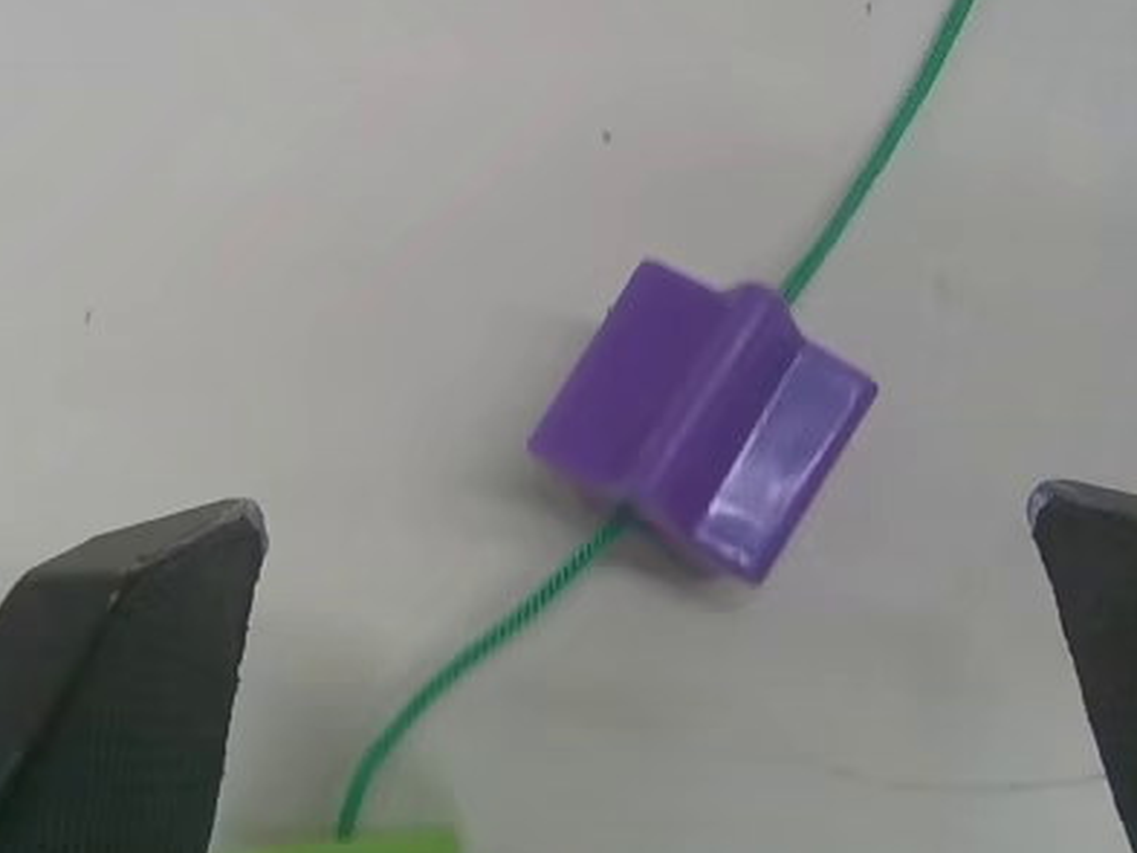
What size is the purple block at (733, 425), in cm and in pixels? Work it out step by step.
Physical size ≈ 3.2 cm
Edge pixels: (595, 339), (821, 480)
Apparent size = √((821 - 595)² + (480 - 339)²) = 266 px
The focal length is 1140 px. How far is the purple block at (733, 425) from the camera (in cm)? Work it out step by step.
Distance = focal length × physical size / apparent size = 1140 × 3.2 / 266 = 13.7 cm
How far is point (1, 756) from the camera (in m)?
0.061
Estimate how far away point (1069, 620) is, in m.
0.097
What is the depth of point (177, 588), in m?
0.082
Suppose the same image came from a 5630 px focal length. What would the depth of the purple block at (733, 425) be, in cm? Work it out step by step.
Distance = focal length × physical size / apparent size = 5630 × 3.2 / 266 = 67.7 cm
